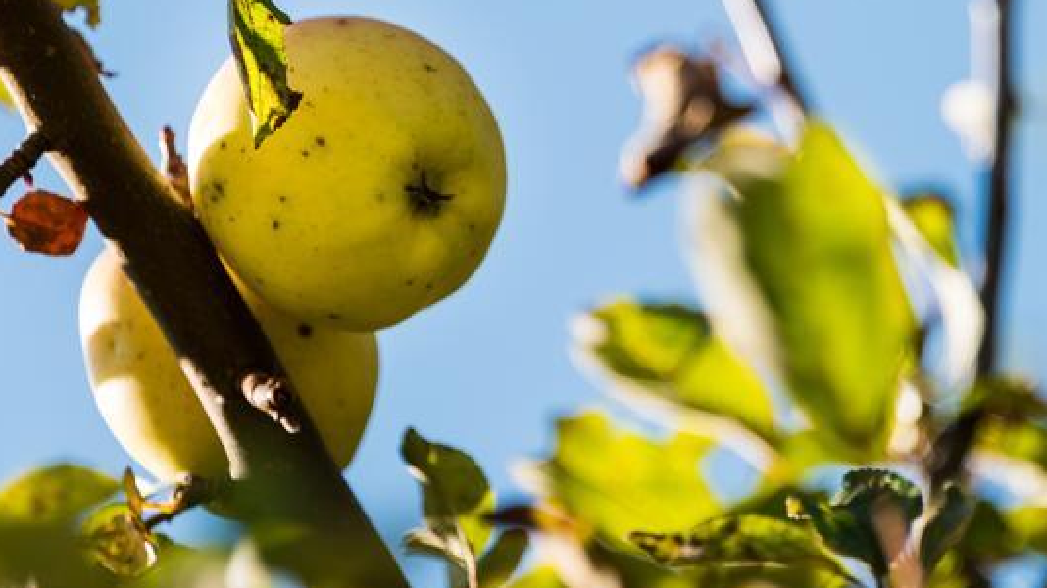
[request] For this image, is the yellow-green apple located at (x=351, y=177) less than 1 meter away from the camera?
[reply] yep
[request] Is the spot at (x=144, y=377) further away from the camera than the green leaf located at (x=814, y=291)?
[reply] yep
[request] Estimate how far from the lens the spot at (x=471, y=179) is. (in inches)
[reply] 25.5 inches
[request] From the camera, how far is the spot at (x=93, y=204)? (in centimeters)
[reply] 61.0 centimeters
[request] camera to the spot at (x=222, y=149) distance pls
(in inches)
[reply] 24.7 inches
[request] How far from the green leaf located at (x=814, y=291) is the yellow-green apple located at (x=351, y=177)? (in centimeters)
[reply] 12.0 centimeters
